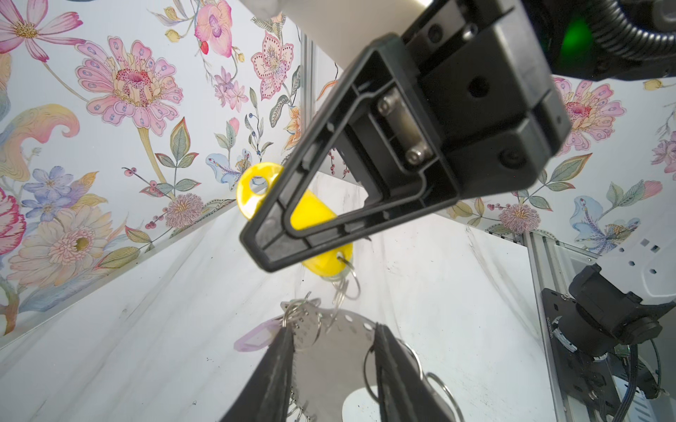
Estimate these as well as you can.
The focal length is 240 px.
### If y coordinates were measured upward from the bottom edge of the photo, which of the yellow-tagged key at (313, 213) or the lilac tag at (259, 337) would have the smaller y?
the lilac tag

### Suppose the yellow-tagged key at (313, 213) and the lilac tag at (259, 337) traded spots. Would the yellow-tagged key at (313, 213) then be nearer the camera than the lilac tag at (259, 337)?
no

### With scissors working down from the picture's top, which of the lilac tag at (259, 337) or the yellow-tagged key at (313, 213) do they reach first?
the yellow-tagged key

### If the gripper moved sideways into the lilac tag at (259, 337), which side of the gripper, left or right, would trail behind the contact, as the camera sees it?
right

